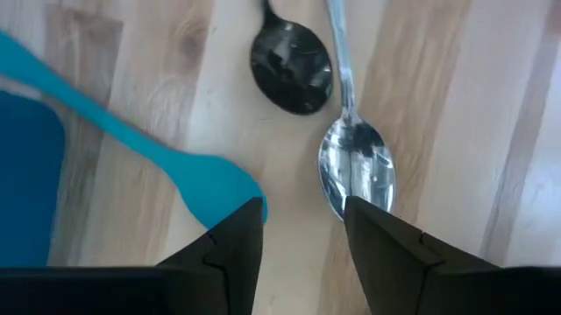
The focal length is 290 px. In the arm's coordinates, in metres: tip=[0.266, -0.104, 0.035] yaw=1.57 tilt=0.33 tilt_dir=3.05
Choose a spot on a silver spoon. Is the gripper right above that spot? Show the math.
Silver spoon: at (355, 157)
Spot straight below the gripper: (298, 193)
Gap right in the image ≈ 0.026 m
Gap up in the image ≈ 0.020 m
Image right, in the arm's axes = (cos(yaw), sin(yaw)) = (cos(1.57), sin(1.57)) = (0.001, 1.000)
Image up, in the arm's axes = (-sin(yaw), cos(yaw)) = (-1.000, 0.001)
Move = gap right · image right + gap up · image up = 0.026 · (0.001, 1.000) + 0.020 · (-1.000, 0.001) = (-0.020, 0.026) m
New position = tip + move = (0.266, -0.104) + (-0.020, 0.026) = (0.246, -0.078) m
Distance to move = √((-0.020)² + 0.026²) = 0.033 m
Lined up (within 0.02 m)? 0.033 ≥ 0.02, so no
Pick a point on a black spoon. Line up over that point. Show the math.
Black spoon: at (291, 59)
Spot straight below the gripper: (298, 193)
Gap right in the image ≈ -0.005 m
Gap up in the image ≈ 0.064 m
Image right, in the arm's axes = (cos(yaw), sin(yaw)) = (cos(1.57), sin(1.57)) = (0.001, 1.000)
Image up, in the arm's axes = (-sin(yaw), cos(yaw)) = (-1.000, 0.001)
Move = gap right · image right + gap up · image up = -0.005 · (0.001, 1.000) + 0.064 · (-1.000, 0.001) = (-0.064, -0.005) m
New position = tip + move = (0.266, -0.104) + (-0.064, -0.005) = (0.202, -0.109) m
Distance to move = √((-0.064)² + (-0.005)²) = 0.064 m
Lined up already (within 0.02 m)? 0.064 ≥ 0.02, so no
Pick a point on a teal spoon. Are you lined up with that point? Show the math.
Teal spoon: at (141, 141)
Spot straight below the gripper: (298, 193)
Gap right in the image ≈ -0.082 m
Gap up in the image ≈ 0.028 m
Image right, in the arm's axes = (cos(yaw), sin(yaw)) = (cos(1.57), sin(1.57)) = (0.001, 1.000)
Image up, in the arm's axes = (-sin(yaw), cos(yaw)) = (-1.000, 0.001)
Move = gap right · image right + gap up · image up = -0.082 · (0.001, 1.000) + 0.028 · (-1.000, 0.001) = (-0.028, -0.082) m
New position = tip + move = (0.266, -0.104) + (-0.028, -0.082) = (0.238, -0.186) m
Distance to move = √((-0.028)² + (-0.082)²) = 0.087 m
Lined up (within 0.02 m)? 0.087 ≥ 0.02, so no
